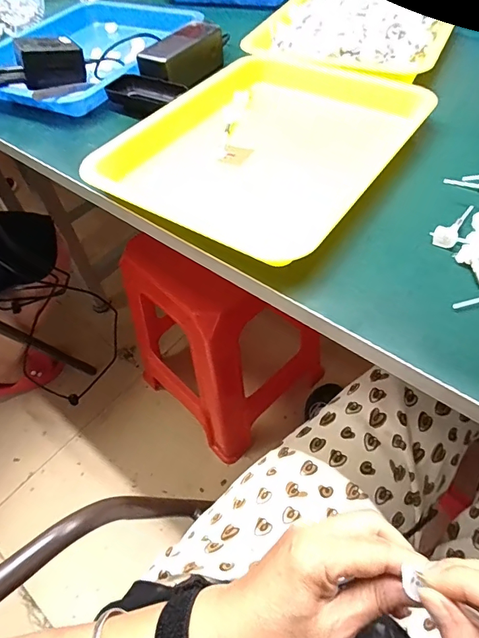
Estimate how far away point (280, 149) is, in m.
0.440
